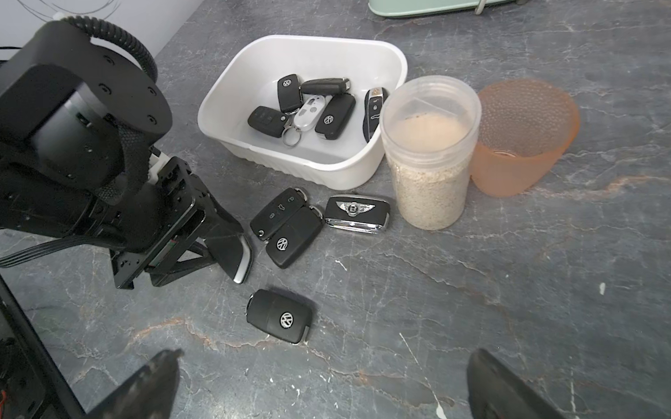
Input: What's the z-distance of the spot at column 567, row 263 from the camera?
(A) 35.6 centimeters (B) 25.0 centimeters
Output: B
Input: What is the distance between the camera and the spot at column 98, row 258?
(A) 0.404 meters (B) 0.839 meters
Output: A
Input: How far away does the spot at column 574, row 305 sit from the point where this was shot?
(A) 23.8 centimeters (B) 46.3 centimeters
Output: A
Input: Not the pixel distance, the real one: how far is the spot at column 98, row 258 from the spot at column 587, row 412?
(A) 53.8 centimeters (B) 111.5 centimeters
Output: A
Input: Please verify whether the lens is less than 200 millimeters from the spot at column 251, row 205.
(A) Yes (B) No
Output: B
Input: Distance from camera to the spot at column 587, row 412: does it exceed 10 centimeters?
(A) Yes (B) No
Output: A
